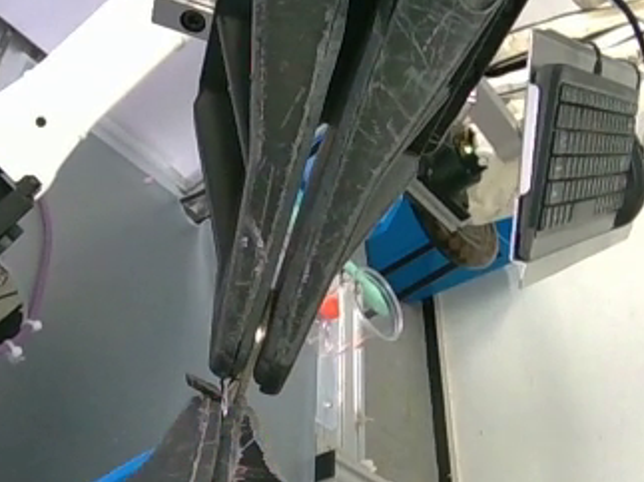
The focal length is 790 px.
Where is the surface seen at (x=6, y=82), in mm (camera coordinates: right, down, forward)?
(-293, -147, 722)

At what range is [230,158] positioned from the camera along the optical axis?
170 mm

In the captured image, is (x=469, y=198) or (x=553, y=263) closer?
(x=553, y=263)

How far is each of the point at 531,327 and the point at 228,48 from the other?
264.7 centimetres

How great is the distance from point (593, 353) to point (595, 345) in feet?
0.100

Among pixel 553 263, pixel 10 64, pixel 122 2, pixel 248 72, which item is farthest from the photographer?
pixel 10 64

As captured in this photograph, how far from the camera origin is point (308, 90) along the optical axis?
135mm

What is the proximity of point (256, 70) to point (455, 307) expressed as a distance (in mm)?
2885

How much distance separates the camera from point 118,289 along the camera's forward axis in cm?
70.8

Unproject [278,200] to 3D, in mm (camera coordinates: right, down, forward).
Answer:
(-8, -7, 136)

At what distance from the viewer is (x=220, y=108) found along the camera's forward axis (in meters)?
0.176

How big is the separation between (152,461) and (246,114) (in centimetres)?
7.5

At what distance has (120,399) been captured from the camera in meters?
0.648

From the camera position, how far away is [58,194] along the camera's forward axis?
70.5cm

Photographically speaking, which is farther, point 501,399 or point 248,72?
point 501,399

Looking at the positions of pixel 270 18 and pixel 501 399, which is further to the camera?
pixel 501 399

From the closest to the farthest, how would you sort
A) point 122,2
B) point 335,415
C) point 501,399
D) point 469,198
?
point 122,2 < point 335,415 < point 469,198 < point 501,399

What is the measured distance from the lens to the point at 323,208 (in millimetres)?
138

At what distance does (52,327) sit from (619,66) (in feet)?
1.853

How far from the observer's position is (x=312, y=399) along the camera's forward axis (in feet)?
2.841

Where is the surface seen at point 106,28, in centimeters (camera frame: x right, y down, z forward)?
(-12.9, -12.6, 47.2)

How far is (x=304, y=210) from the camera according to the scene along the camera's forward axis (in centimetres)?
14.1

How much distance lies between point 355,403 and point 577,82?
0.444m
